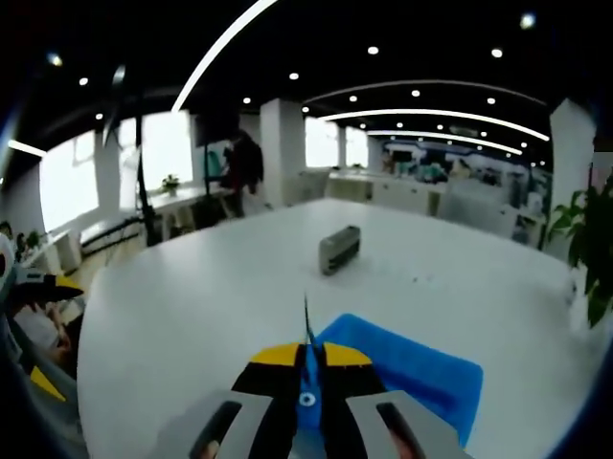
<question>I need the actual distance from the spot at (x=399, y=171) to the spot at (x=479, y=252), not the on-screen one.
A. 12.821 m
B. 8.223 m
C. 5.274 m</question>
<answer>C. 5.274 m</answer>
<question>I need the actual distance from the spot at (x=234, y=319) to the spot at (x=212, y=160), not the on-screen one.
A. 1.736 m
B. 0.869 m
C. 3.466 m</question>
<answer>A. 1.736 m</answer>
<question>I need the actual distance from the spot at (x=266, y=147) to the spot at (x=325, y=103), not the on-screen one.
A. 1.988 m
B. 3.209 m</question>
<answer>A. 1.988 m</answer>
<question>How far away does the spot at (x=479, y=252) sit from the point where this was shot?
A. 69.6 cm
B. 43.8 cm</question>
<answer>B. 43.8 cm</answer>
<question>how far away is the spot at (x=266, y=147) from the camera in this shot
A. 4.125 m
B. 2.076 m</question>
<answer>A. 4.125 m</answer>
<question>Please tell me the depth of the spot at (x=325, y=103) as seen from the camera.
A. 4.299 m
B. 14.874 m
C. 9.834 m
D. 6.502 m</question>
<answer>A. 4.299 m</answer>
